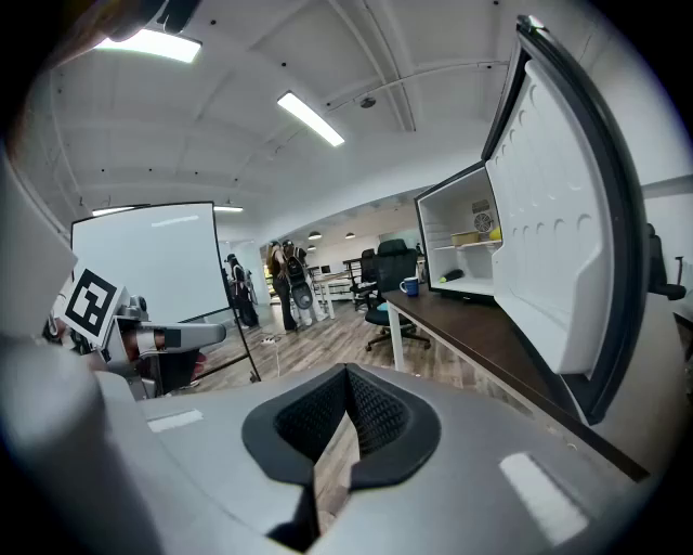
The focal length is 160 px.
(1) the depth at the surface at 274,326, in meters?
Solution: 3.17
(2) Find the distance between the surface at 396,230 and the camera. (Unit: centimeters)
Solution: 437
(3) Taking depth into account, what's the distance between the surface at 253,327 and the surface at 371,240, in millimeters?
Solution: 3874
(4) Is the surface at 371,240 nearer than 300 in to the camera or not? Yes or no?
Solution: Yes.
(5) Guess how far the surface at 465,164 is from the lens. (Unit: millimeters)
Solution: 2404
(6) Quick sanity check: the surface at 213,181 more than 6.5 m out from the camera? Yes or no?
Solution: No.
